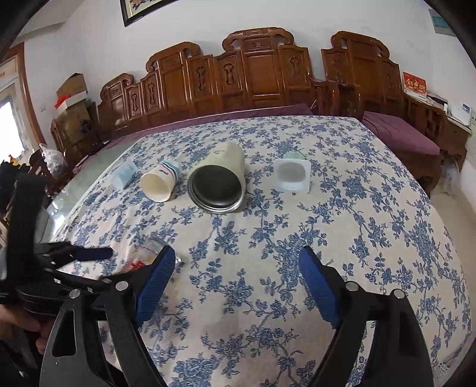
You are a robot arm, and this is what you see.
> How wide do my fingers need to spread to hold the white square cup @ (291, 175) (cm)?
6.5 cm.
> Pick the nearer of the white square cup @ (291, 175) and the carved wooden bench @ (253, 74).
The white square cup.
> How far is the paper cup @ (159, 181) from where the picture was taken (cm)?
34.2 cm.
